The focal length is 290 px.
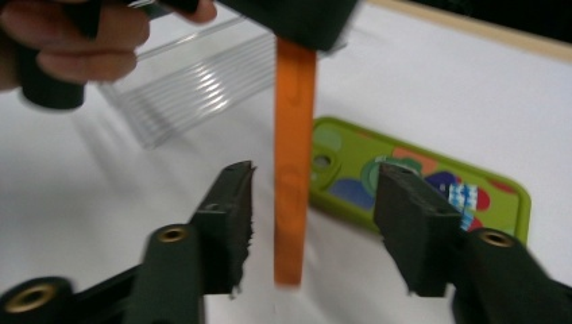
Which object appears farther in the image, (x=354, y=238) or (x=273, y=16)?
(x=354, y=238)

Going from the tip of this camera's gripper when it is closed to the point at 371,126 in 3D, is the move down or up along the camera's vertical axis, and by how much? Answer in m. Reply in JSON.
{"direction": "up", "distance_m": 0.036}

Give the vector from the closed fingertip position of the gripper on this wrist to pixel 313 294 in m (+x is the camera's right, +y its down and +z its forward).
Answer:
(0.006, 0.066, 0.046)

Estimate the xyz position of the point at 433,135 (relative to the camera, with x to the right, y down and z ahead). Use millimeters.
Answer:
(119, -21, 235)

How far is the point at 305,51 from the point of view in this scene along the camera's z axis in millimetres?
68

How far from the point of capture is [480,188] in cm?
18.4

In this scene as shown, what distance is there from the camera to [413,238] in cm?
7.6

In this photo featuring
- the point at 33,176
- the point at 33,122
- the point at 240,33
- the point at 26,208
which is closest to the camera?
the point at 26,208

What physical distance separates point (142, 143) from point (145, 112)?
0.149ft

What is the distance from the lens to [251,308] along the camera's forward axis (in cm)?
15.6

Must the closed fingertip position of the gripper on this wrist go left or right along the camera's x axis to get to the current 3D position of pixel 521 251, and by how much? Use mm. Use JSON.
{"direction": "right", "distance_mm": 40}

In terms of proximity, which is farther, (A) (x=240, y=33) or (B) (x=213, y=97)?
(A) (x=240, y=33)

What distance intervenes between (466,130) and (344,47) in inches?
6.59

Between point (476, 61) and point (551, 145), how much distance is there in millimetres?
125

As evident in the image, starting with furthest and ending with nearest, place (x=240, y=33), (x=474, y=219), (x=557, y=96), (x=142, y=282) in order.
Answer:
(x=240, y=33) → (x=557, y=96) → (x=474, y=219) → (x=142, y=282)

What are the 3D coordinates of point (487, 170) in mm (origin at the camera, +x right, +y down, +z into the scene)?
(132, 6, 191)

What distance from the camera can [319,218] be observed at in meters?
0.19

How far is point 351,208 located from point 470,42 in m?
0.28

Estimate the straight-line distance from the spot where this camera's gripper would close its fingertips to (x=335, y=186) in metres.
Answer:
0.08

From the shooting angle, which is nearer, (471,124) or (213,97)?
(471,124)

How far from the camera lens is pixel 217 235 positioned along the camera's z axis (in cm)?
7.0

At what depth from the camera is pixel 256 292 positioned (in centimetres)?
16.1

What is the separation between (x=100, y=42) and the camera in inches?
5.89

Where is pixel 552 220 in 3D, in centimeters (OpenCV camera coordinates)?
(16.4, 3.6, 17.9)

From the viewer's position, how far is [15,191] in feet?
0.73

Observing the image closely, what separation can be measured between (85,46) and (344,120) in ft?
0.56

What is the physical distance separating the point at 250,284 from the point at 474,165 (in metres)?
0.16
